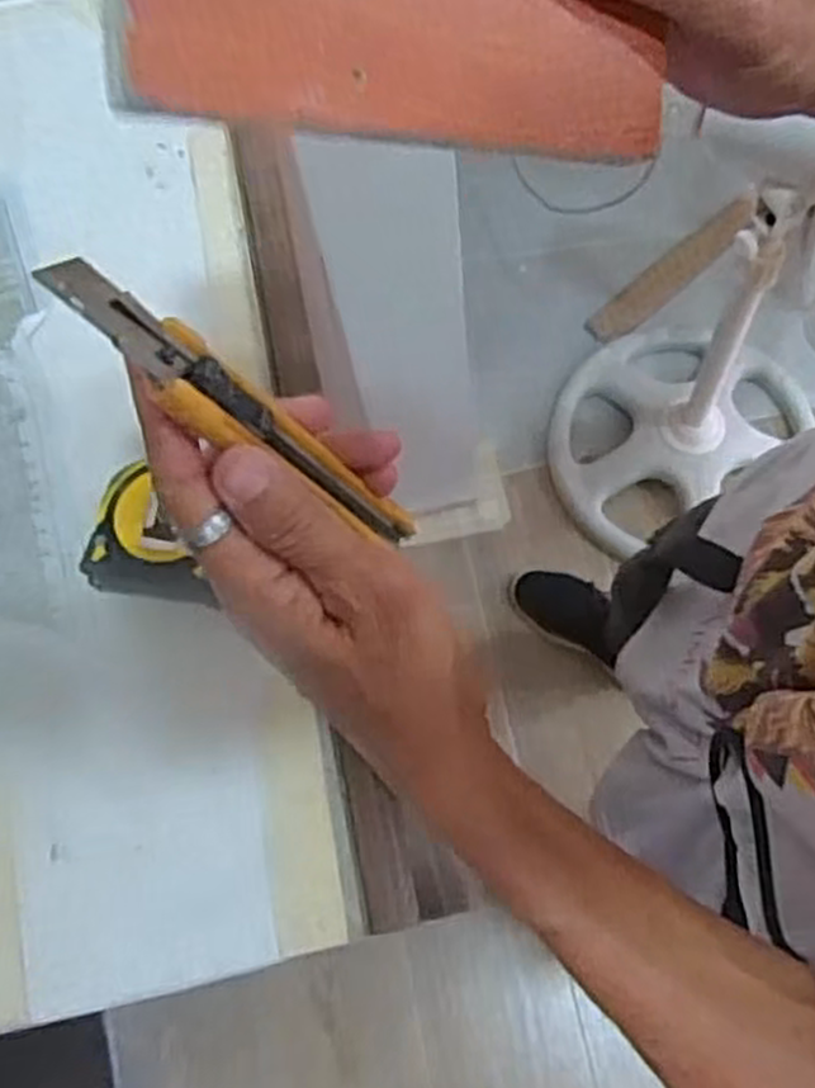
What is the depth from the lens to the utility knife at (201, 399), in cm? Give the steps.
Edge pixels: (59, 260), (393, 544)
Actual size parallel to the image plane ≈ 13.1 cm
Size in pixels = √((393 - 59)² + (544 - 260)²) = 438 px
Focal length ≈ 970 px
Distance from the camera = focal length · actual size / size in pixels = 970 · 13.1 / 438 = 29.0 cm
